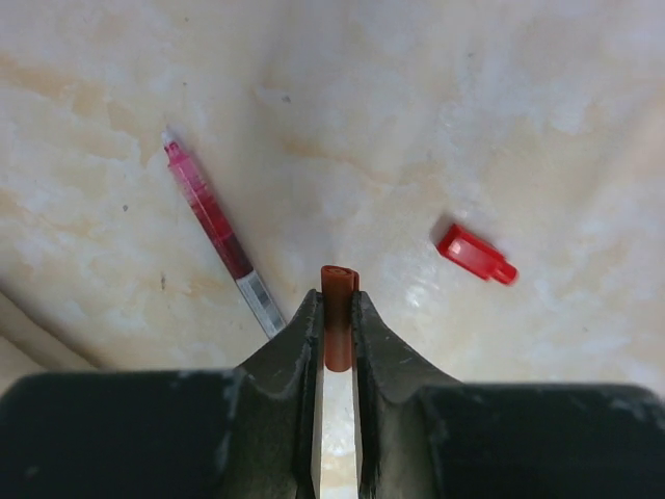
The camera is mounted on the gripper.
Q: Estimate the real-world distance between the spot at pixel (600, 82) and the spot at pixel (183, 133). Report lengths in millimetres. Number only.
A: 156
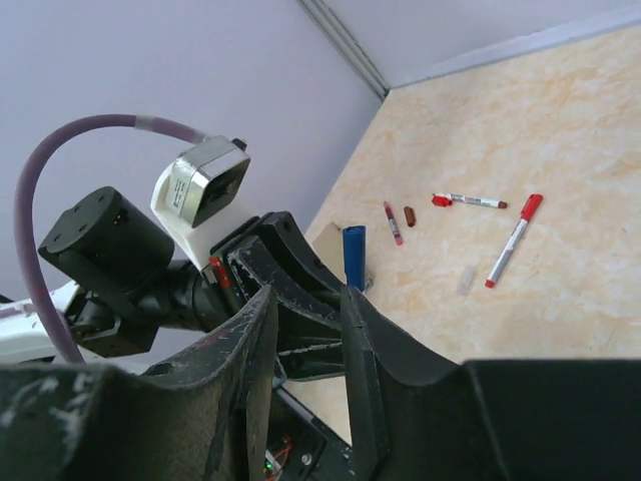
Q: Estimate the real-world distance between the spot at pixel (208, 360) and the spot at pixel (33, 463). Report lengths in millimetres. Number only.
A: 53
